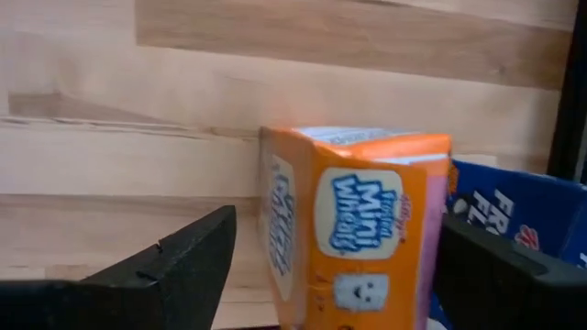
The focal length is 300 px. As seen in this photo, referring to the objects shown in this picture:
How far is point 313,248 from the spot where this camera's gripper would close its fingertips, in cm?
3.4

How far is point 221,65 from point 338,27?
3.12 inches

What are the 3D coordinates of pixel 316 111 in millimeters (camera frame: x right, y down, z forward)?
(12, -37, 199)

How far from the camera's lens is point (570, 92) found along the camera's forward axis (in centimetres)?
23.3

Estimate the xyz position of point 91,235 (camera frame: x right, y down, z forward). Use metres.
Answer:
(-0.129, 0.043, 0.183)

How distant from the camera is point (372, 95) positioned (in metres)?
0.205

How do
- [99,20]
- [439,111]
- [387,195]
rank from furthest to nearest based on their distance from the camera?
1. [439,111]
2. [99,20]
3. [387,195]

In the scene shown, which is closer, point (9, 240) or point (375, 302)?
point (375, 302)

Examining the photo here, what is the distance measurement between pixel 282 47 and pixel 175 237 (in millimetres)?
146

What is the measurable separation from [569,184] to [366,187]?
0.260ft

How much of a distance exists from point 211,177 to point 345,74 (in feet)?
0.365

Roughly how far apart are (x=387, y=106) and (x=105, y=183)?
189 millimetres

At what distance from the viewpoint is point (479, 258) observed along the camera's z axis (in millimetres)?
71

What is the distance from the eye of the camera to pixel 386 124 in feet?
0.691

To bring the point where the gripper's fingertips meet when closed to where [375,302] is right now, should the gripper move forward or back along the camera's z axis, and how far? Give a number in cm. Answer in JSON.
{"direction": "back", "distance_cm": 3.4}

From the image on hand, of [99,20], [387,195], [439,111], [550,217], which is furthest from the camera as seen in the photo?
[439,111]

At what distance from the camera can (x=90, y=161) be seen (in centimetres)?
17.6

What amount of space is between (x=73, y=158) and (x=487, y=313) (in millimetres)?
210

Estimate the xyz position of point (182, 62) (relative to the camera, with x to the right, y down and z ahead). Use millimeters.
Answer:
(-69, -62, 178)

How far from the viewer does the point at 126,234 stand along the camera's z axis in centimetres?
18.7

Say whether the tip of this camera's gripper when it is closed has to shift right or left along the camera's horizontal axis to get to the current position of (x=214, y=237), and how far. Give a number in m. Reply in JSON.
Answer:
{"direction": "left", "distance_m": 0.034}

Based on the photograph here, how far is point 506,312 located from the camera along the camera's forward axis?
2.51 inches

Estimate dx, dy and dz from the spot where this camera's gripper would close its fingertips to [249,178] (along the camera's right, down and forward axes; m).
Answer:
(-0.043, -0.011, 0.088)

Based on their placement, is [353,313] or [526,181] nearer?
[353,313]

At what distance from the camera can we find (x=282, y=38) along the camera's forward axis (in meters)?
0.187

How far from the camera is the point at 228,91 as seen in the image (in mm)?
185
